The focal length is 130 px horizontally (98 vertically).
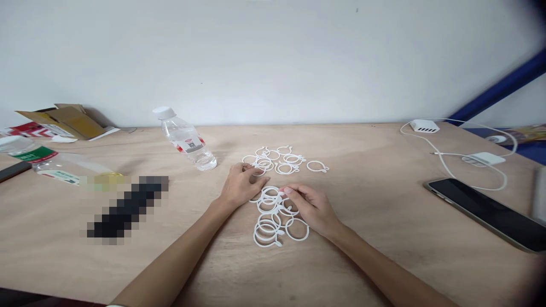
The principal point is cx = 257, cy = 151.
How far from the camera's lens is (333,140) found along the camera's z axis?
0.44 m

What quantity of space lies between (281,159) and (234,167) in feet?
0.47

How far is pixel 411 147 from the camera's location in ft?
1.32

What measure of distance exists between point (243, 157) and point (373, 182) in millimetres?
342

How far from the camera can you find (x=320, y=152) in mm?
399

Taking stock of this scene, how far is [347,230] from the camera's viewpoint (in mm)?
207

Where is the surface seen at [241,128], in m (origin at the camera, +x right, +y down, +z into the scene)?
(-0.068, -0.130, 0.552)

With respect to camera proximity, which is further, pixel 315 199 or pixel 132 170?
pixel 132 170

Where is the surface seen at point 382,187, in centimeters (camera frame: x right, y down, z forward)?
(28.4, 10.7, 30.1)

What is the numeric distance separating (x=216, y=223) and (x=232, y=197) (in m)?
0.06

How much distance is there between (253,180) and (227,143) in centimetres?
21.8

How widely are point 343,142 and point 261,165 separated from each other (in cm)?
29.0

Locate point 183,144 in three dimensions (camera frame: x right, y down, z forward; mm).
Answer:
(-160, -22, 283)

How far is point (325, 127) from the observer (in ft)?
1.70

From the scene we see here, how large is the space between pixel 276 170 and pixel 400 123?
597 mm

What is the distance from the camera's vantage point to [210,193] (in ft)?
1.05

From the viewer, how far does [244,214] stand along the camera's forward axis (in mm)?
279

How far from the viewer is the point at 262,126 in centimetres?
56.0

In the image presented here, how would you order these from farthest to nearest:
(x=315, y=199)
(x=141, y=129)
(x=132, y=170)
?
(x=141, y=129) → (x=132, y=170) → (x=315, y=199)

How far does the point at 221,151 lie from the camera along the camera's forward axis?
44.6 centimetres

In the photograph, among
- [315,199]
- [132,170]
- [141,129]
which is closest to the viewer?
[315,199]

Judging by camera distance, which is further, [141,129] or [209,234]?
[141,129]
